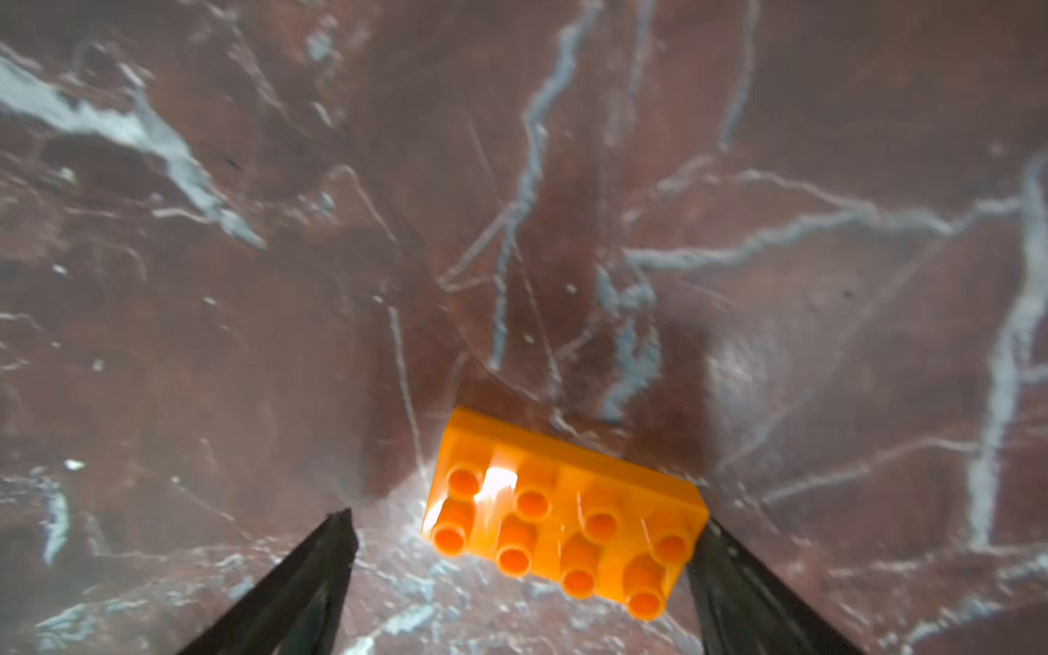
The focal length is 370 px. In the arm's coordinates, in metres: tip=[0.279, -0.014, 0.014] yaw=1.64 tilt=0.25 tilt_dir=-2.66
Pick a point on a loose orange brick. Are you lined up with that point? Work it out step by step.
Loose orange brick: pixel (561, 522)
Going straight down, the gripper lands at: (517, 531)
Gap right in the image ≈ 0.011 m
Gap up in the image ≈ 0.009 m
Image right, in the arm's axes = (cos(yaw), sin(yaw)) = (cos(1.64), sin(1.64)) = (-0.069, 0.998)
Image up, in the arm's axes = (-sin(yaw), cos(yaw)) = (-0.998, -0.069)
Move = gap right * image right + gap up * image up = 0.011 * (-0.069, 0.998) + 0.009 * (-0.998, -0.069) = (-0.010, 0.010) m
Target = tip + move = (0.279, -0.014) + (-0.010, 0.010) = (0.269, -0.004) m
Distance to move = sqrt((-0.010)^2 + 0.010^2) = 0.014 m
Lined up (within 0.02 m)? 0.014 < 0.02, so yes
